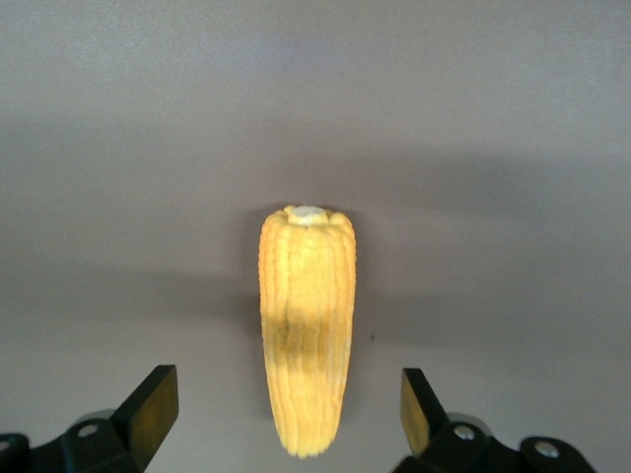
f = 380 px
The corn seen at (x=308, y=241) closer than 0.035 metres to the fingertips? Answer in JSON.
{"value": false}

